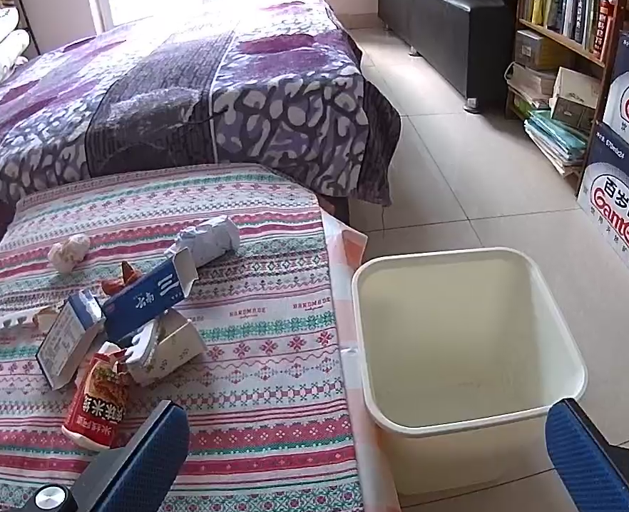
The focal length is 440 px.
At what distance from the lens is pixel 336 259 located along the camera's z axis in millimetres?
519

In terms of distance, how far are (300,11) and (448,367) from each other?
117.6 centimetres

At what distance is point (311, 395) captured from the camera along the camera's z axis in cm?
38.7

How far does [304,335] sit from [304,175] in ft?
1.33

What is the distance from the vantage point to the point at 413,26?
172.2 centimetres

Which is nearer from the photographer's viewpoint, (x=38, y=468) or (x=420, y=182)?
(x=38, y=468)

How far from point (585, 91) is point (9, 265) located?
4.275 ft

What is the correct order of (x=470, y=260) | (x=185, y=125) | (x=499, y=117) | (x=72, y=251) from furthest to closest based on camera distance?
1. (x=499, y=117)
2. (x=185, y=125)
3. (x=72, y=251)
4. (x=470, y=260)

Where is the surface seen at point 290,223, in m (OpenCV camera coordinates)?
(-0.032, -0.042, 0.579)

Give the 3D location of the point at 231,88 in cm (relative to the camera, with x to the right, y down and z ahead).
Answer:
(-15.7, -30.3, 75.5)

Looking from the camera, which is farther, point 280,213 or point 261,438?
point 280,213

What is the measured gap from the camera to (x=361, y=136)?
2.480 ft

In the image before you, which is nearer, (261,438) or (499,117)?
(261,438)

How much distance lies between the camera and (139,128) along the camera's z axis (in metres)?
0.74

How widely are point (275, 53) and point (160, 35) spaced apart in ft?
2.39

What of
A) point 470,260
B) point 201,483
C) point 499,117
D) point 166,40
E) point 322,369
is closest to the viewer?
point 201,483

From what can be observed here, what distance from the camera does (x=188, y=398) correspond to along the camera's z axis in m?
0.40

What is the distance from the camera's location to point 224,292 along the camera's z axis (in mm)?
499

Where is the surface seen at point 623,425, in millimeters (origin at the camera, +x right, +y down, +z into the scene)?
(495, 273, 544)

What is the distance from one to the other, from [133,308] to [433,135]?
110.0cm

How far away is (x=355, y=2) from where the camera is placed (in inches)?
93.71

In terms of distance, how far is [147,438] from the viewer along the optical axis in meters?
0.09

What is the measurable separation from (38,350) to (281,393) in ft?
0.94
